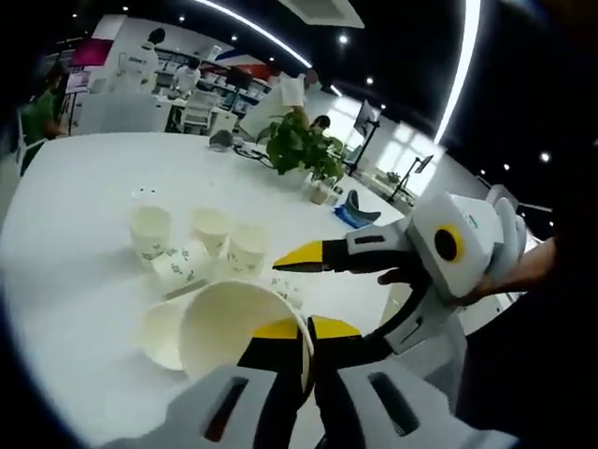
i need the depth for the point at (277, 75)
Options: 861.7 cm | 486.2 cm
486.2 cm

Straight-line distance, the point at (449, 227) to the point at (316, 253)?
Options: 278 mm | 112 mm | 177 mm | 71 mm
112 mm

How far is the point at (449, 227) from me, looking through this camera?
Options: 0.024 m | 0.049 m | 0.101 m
0.101 m

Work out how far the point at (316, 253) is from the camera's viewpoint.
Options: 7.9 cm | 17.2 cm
17.2 cm

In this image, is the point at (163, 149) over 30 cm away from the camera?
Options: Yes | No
Yes

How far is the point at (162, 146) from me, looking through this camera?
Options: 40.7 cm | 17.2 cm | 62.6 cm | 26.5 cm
62.6 cm

